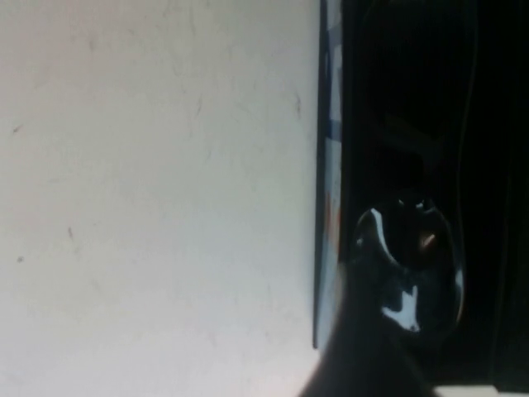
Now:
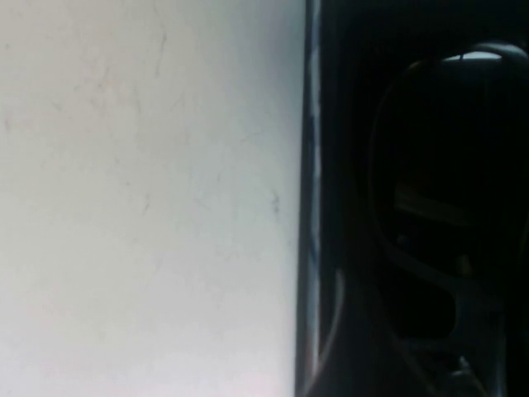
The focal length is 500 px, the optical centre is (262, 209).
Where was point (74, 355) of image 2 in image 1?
[140, 233]
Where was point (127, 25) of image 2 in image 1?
out of view
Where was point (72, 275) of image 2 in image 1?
[138, 168]
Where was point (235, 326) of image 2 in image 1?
[267, 206]
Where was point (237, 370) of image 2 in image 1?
[268, 241]
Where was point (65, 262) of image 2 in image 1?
[133, 158]
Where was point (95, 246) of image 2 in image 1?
[156, 145]
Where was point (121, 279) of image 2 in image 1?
[177, 170]
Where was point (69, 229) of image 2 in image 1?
[136, 131]
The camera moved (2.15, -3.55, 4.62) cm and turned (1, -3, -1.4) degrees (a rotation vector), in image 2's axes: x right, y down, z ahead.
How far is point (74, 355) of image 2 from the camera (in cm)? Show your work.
In image 1: (140, 233)
Lens distortion: small
Corrected for the turn = (140, 233) rotated by (-1, 3, 1.4) degrees = (167, 239)
Parallax in y = 239 − 355 = -116 px
Pixels from centre = 239 − 209 = 30 px
Depth = (focal length × move down − pixels from centre × move ahead) / parallax = (500 × (-3.55) − 30 × 4.62) / (-116) = (-1775 − 138.6) / (-116) = -1913.6 / (-116) = 16.5 cm
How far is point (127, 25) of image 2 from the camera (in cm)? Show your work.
In image 1: out of view, so can't triangulate
Estimated depth ≈ 14.9 cm
